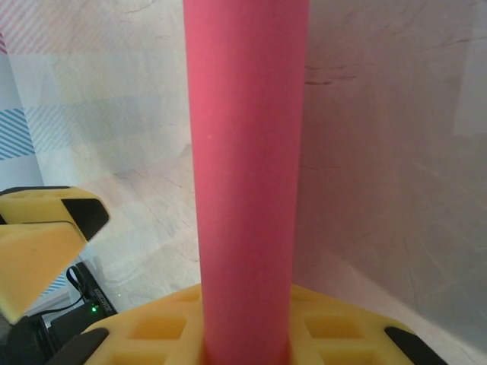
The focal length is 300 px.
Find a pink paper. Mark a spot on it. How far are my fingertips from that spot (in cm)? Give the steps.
Where the fingertips would meet: at (244, 296), depth ≈ 9.3 cm
Pink paper: at (246, 45), depth ≈ 3.5 cm
Ahead = object depth − fingertip depth = 3.5 − 9.3 = -5.8 cm
Right of the fingertips ≈ -0.1 cm
Down from the fingertips ≈ -5.1 cm
Distance = √(ahead² + right² + down²) = √((-5.8)² + (-0.1)² + (-5.1)²) = 7.7 cm
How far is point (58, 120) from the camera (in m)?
0.326
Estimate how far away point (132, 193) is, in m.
0.224
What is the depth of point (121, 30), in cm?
16.5
